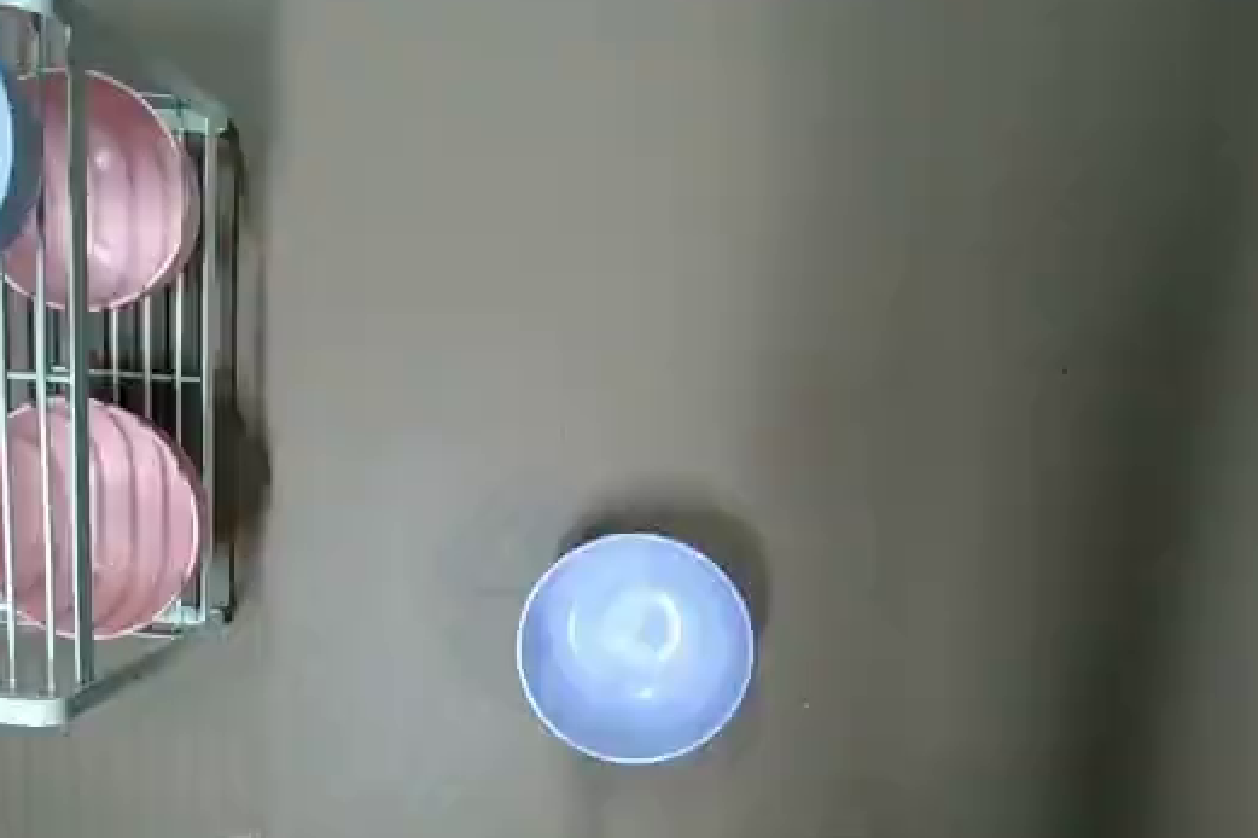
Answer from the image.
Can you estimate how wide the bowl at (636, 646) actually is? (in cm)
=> 13.7 cm
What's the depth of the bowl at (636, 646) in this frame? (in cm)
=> 58.3 cm
